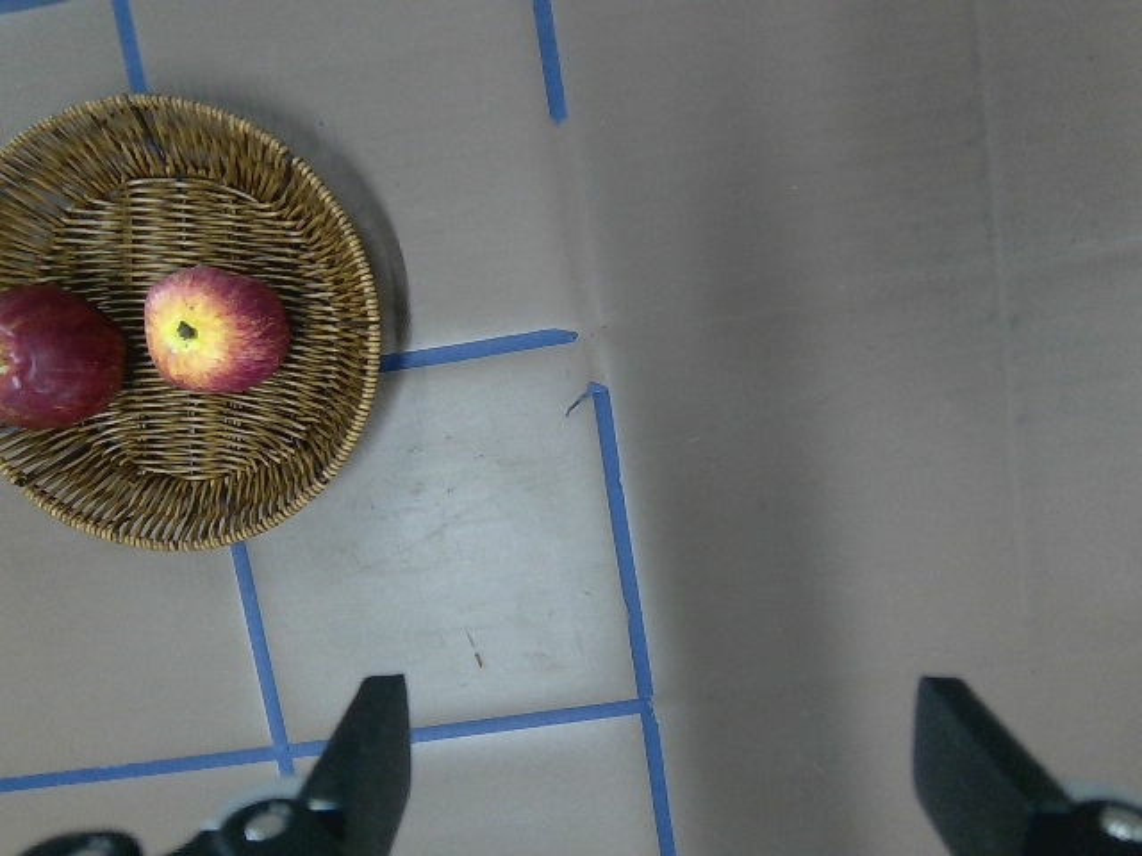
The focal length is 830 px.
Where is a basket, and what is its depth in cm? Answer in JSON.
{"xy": [338, 418], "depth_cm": 48.0}
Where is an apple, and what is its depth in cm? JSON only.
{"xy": [216, 330], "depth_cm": 43.8}
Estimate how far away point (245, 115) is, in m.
0.472
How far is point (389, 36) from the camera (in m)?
0.463
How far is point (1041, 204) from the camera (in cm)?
47.0
